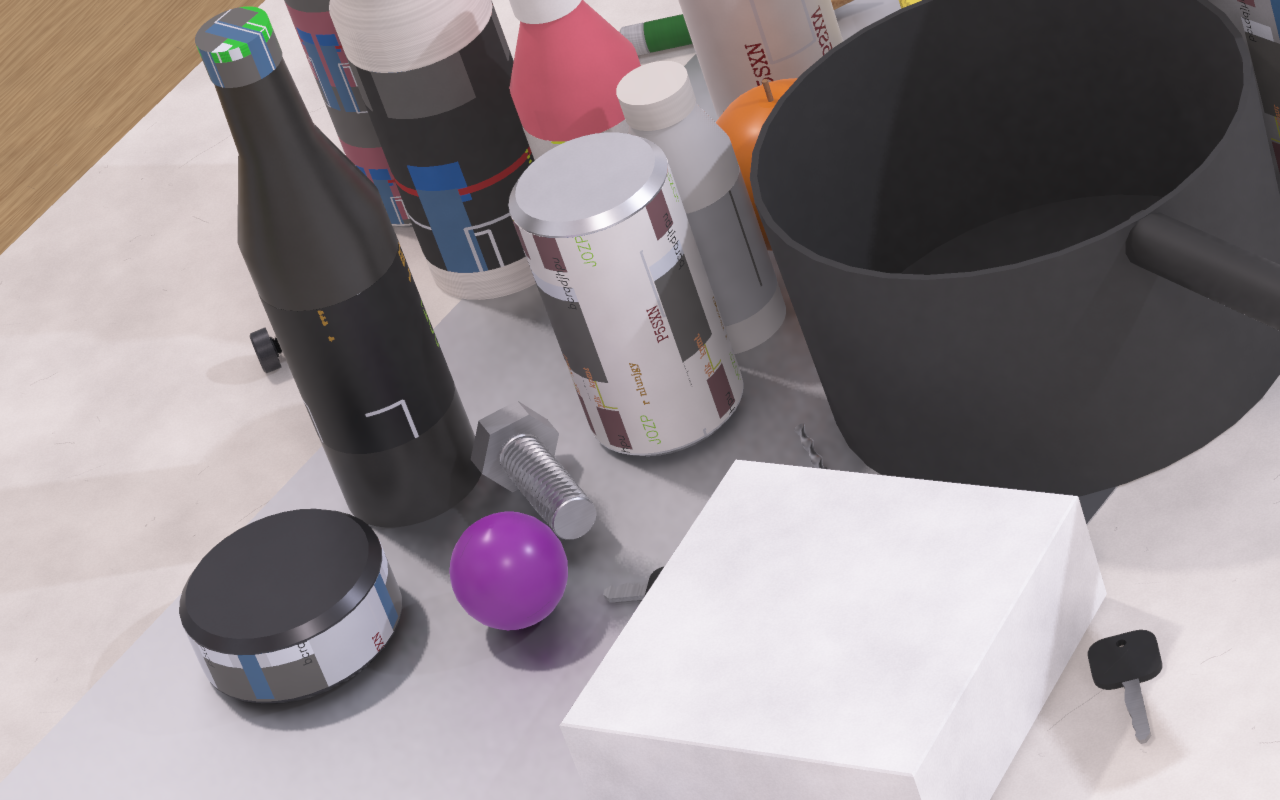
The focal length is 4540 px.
Straight-line distance, the bolt at (x=532, y=467) to the can at (x=290, y=606)? A rough figure will do. ~0.1 m
Depth estimate for the bolt at (x=532, y=467), please. A rough figure will do. ~1.8 m
The bottle at (x=337, y=291) — depth? A rough figure will do. ~1.8 m
depth from camera for the box at (x=840, y=642)
A rough figure will do. ~1.7 m
